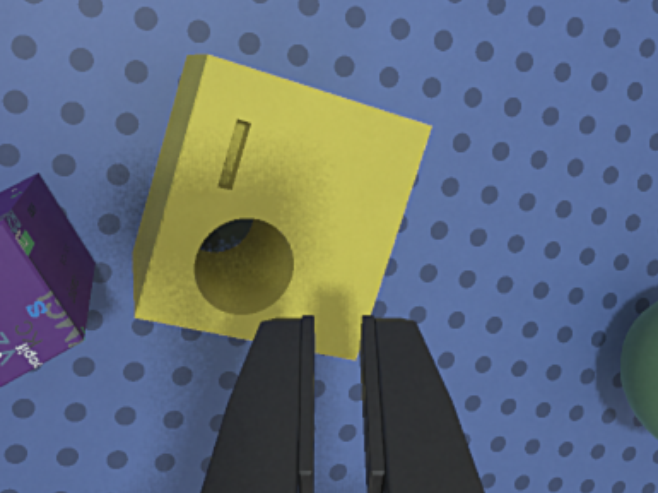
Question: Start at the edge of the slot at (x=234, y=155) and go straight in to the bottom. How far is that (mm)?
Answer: 8 millimeters

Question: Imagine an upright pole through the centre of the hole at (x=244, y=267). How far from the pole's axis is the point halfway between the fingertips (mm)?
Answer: 10 millimeters

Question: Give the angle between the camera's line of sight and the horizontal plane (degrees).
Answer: 68°

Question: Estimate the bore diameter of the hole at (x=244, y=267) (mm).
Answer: 28 millimeters

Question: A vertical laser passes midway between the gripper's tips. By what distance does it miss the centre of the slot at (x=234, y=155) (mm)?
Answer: 30 millimeters

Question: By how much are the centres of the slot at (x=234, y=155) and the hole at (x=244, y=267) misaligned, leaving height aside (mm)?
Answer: 32 millimeters

